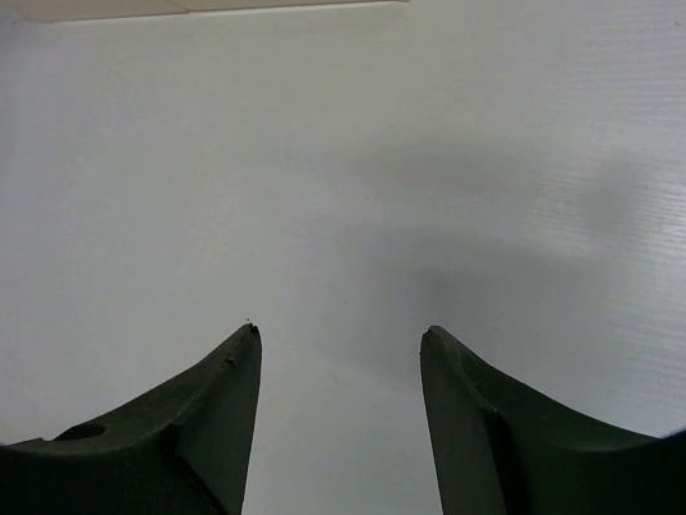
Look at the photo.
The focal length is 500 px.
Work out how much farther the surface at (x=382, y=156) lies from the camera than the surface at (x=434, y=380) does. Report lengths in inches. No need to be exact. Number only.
7
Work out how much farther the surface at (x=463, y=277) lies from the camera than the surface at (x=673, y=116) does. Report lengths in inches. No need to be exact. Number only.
2
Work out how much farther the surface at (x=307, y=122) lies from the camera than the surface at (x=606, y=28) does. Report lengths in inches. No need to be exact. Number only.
3
